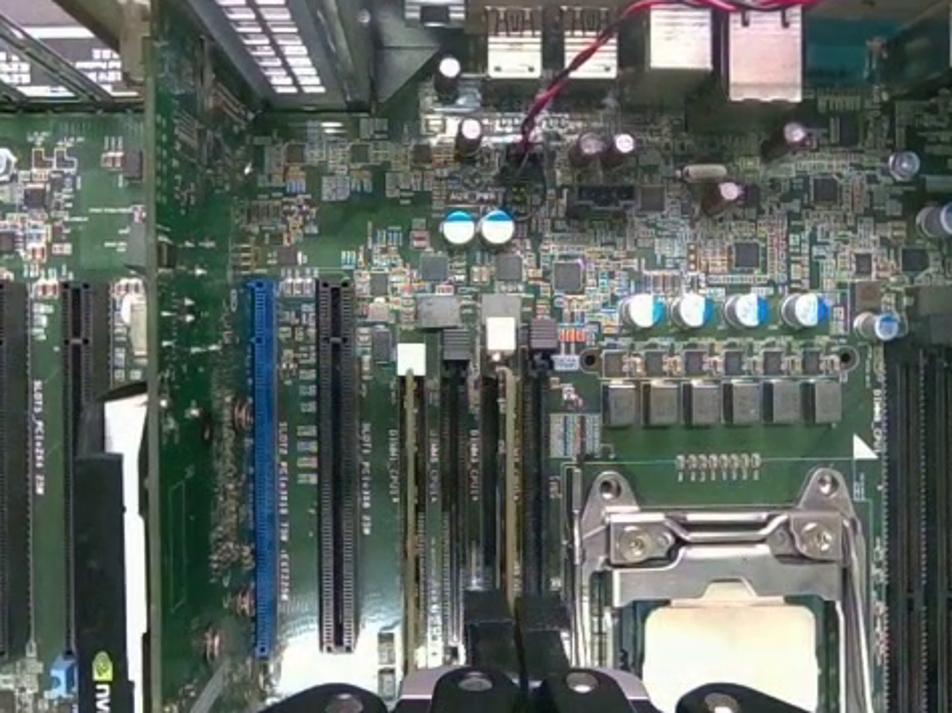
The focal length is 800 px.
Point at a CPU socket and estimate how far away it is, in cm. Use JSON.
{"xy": [736, 635], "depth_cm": 19.5}
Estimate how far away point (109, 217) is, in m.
0.198
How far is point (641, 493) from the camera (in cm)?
20.1
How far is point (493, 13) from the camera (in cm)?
18.2
